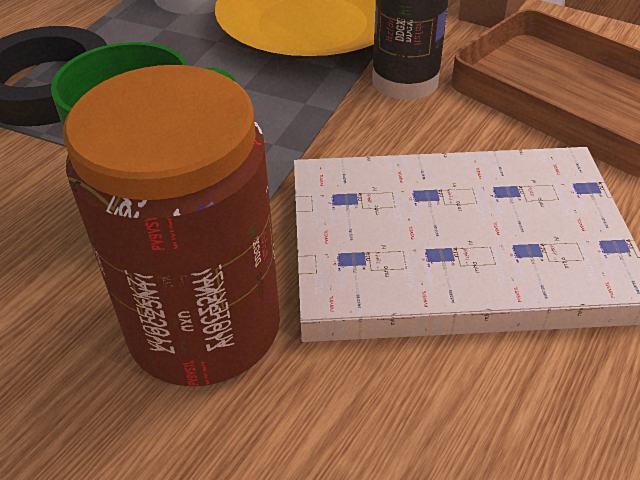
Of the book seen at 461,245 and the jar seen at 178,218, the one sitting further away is the book.
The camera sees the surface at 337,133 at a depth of 54 centimetres.
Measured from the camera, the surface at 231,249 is 32 centimetres away.
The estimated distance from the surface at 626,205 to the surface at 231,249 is 30 centimetres.
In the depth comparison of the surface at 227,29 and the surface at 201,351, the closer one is the surface at 201,351.
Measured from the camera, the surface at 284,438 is 36 centimetres away.
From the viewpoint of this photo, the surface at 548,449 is 36 centimetres away.
